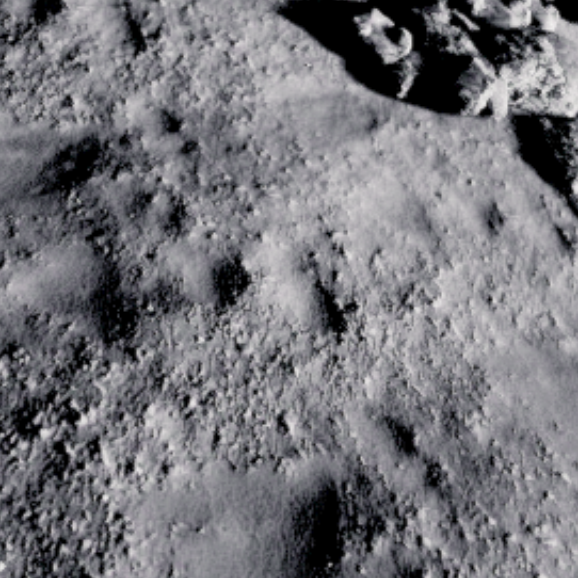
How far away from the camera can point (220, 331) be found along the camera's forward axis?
5.84 meters

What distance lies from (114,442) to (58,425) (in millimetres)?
416

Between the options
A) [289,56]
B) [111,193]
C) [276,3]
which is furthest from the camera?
[276,3]

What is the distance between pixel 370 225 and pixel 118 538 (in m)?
4.73

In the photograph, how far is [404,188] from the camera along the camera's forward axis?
865cm

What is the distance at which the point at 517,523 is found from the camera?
18.8ft

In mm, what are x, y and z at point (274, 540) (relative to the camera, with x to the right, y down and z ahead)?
(-116, 1784, 4679)

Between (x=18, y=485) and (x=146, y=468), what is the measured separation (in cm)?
91

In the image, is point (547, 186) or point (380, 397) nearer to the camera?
point (380, 397)

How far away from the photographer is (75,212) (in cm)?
617

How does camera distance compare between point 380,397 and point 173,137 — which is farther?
point 173,137

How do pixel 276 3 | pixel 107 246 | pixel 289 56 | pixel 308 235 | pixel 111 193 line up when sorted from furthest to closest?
1. pixel 276 3
2. pixel 289 56
3. pixel 308 235
4. pixel 111 193
5. pixel 107 246

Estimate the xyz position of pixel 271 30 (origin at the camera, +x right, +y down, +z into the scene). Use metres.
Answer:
(-0.32, -3.32, 9.61)

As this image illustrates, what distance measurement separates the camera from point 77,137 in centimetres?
692

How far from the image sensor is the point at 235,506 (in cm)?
476

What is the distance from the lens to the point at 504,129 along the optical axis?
10.5 meters

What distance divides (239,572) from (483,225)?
5852mm

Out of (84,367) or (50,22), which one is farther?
(50,22)

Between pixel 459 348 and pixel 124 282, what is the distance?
3.47 metres

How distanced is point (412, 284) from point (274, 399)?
252 cm

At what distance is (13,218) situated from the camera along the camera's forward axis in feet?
19.1

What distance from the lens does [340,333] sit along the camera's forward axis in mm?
6531

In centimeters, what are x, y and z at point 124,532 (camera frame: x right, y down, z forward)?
(-109, 161, 425)
